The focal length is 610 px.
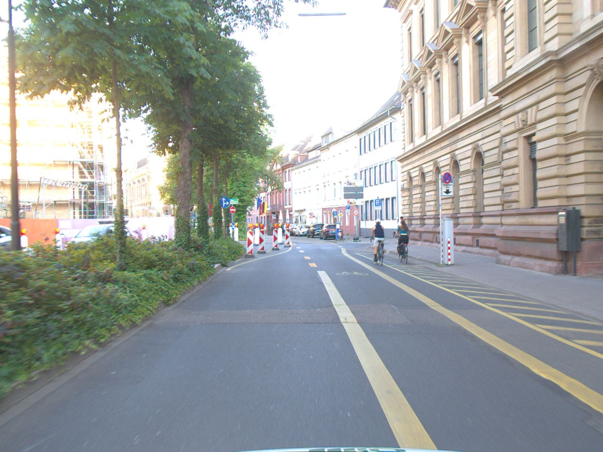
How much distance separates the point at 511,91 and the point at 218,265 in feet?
36.3

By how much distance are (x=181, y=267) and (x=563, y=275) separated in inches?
376

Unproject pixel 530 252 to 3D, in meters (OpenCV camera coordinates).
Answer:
(6.92, 0.75, 18.10)

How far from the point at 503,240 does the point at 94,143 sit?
179 feet

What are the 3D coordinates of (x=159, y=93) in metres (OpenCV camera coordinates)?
(-3.72, -3.32, 16.08)

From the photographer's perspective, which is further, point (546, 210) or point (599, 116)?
point (546, 210)

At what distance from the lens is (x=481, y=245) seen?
1003 inches

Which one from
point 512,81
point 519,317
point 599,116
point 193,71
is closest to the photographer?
point 519,317

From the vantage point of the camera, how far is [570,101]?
16.3 metres

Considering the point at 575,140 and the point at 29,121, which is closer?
the point at 575,140

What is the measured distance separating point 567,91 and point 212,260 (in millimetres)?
12277

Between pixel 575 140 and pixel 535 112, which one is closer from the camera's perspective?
pixel 575 140

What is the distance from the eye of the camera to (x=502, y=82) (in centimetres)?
1964

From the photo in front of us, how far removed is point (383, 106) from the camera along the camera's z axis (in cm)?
6407

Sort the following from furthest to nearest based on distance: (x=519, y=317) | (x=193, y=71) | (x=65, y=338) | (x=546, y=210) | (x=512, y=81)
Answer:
(x=512, y=81)
(x=546, y=210)
(x=193, y=71)
(x=519, y=317)
(x=65, y=338)

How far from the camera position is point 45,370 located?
5.87 metres

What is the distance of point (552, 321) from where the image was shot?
9580 mm

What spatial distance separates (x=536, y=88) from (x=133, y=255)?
40.8 ft

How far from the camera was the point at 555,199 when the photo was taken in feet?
55.0

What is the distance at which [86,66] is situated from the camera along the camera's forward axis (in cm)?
1105

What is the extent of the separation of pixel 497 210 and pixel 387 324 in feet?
52.1

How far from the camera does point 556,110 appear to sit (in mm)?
16435

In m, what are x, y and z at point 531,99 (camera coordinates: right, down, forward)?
(6.92, -3.62, 18.03)
